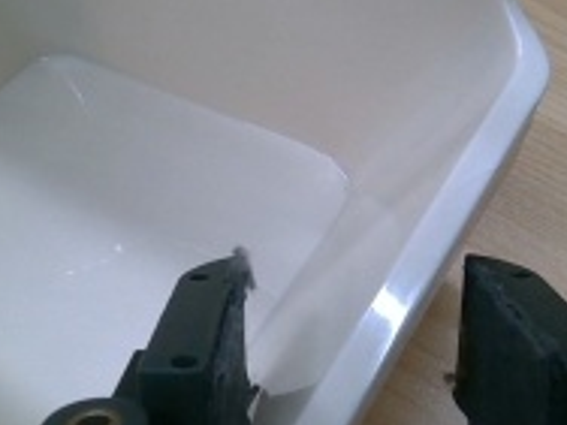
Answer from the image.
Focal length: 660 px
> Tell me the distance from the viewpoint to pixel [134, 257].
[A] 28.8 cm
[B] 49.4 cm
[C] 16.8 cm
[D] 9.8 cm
[C] 16.8 cm
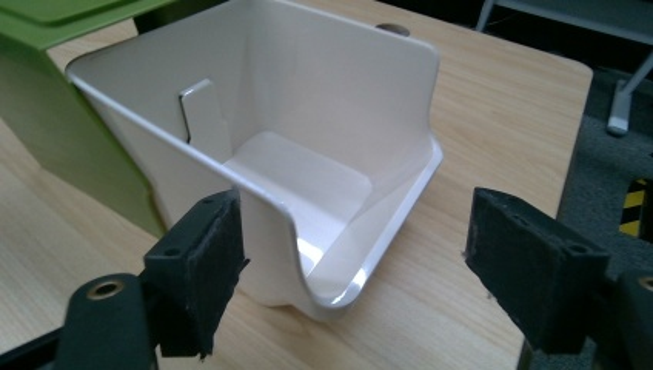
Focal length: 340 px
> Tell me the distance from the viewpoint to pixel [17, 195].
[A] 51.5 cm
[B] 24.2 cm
[B] 24.2 cm
